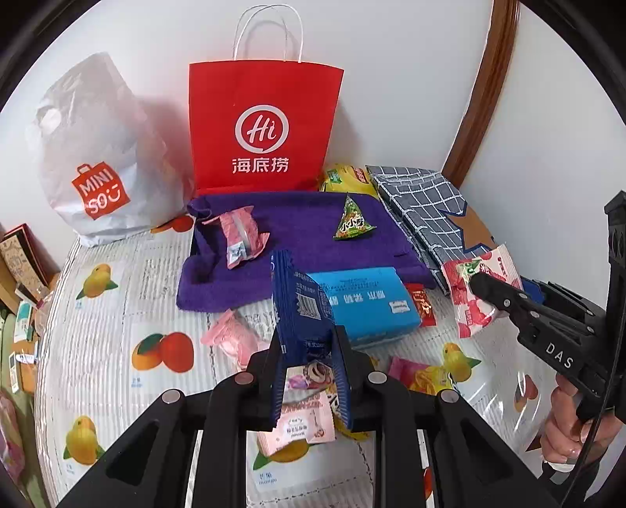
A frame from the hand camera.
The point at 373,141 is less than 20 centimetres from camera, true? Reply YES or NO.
NO.
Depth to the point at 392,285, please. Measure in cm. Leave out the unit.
27.2
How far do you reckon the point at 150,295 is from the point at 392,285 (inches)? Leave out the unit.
12.3
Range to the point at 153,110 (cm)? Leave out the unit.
29.8
